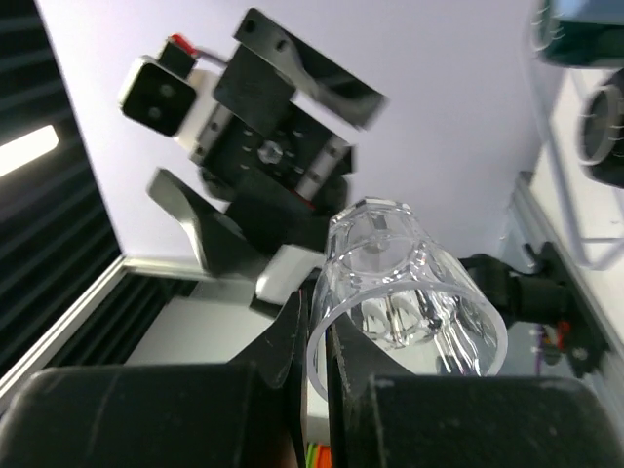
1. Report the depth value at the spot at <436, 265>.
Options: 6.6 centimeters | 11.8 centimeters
11.8 centimeters
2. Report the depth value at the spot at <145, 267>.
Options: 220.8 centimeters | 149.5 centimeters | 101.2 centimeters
101.2 centimeters
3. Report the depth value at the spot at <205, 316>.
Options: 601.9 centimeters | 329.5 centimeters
329.5 centimeters
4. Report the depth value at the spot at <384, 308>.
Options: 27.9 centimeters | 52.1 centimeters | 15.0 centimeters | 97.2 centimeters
15.0 centimeters
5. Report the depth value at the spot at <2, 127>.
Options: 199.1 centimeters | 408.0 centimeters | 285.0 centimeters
199.1 centimeters
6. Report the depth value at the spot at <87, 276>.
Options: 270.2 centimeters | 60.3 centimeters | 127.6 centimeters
270.2 centimeters
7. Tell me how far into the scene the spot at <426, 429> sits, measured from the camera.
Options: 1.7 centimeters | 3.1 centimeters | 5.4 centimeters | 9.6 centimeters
3.1 centimeters
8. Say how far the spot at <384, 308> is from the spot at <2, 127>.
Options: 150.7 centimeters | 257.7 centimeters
257.7 centimeters
